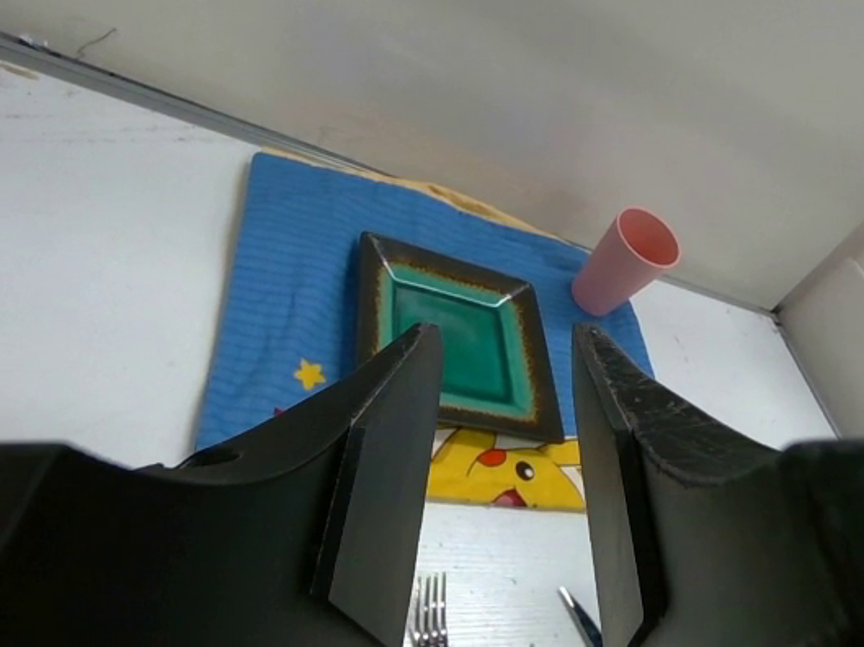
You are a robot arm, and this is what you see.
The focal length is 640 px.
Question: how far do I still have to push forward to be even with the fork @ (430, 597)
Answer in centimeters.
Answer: approximately 1.9 cm

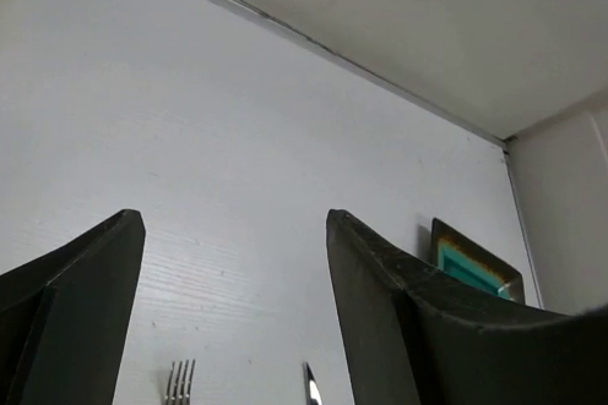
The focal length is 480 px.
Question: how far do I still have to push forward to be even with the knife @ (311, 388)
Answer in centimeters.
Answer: approximately 5.0 cm

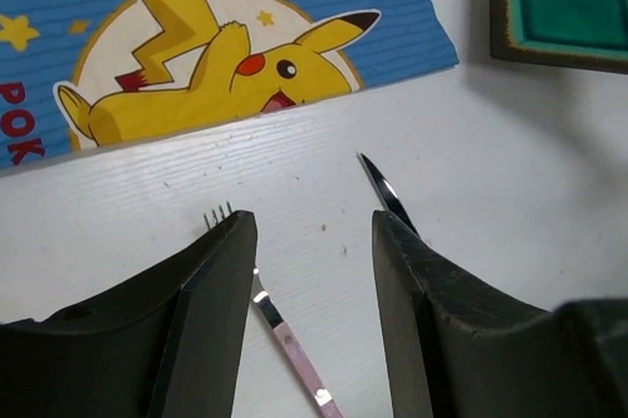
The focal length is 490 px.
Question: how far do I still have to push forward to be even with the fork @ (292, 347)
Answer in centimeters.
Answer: approximately 4.2 cm

